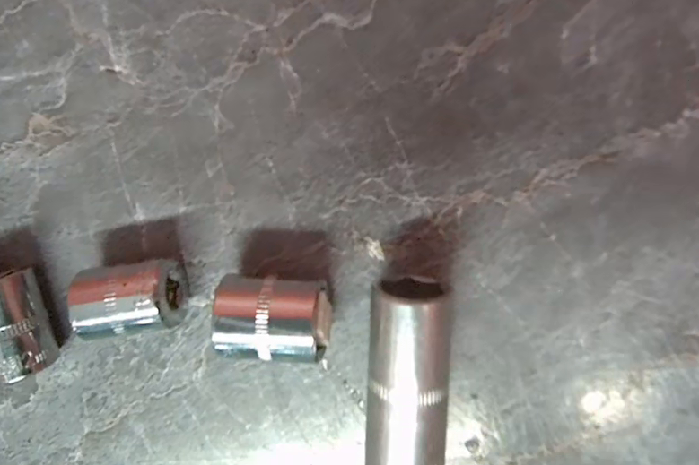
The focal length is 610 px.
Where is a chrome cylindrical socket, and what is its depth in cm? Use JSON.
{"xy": [412, 304], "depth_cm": 13.7}
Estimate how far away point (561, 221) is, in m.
0.148
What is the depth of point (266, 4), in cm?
15.2
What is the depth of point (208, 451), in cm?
17.1
